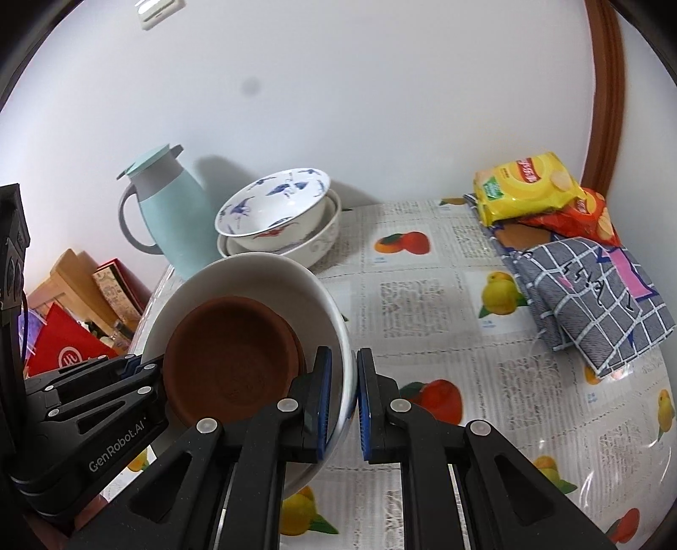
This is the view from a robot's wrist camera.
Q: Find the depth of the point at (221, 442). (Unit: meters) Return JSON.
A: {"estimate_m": 0.061}
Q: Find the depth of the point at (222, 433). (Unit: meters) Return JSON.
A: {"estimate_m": 0.064}
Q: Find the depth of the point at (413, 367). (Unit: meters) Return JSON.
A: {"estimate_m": 0.258}
